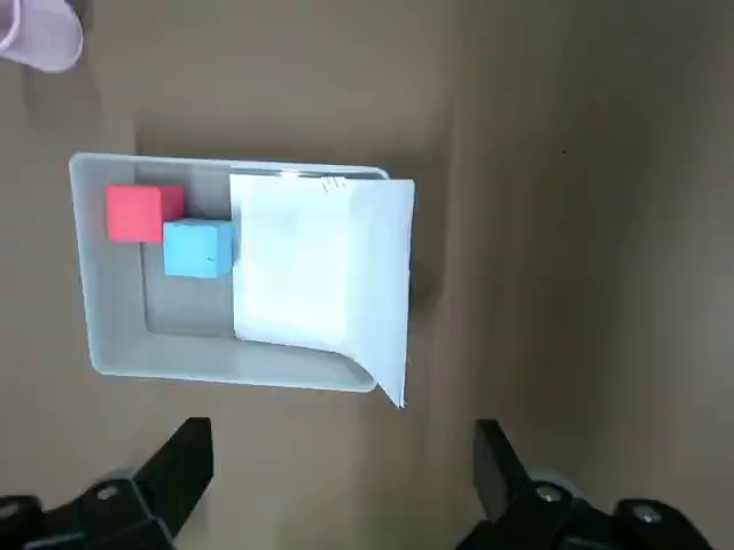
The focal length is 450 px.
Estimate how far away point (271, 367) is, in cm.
52.5
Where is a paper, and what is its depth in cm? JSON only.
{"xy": [322, 272], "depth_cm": 56.1}
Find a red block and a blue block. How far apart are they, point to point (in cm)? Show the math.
Red block: pixel (139, 209), depth ≈ 48.6 cm
Blue block: pixel (197, 245), depth ≈ 49.4 cm
Difference in the image plane ≈ 7.4 cm
Depth difference = 49.4 - 48.6 = 0.8 cm
Total distance = √(difference in the image plane² + depth difference²) = √(7.4² + 0.8²) = 7.4 cm
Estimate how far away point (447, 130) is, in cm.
51.5
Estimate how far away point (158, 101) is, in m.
0.518
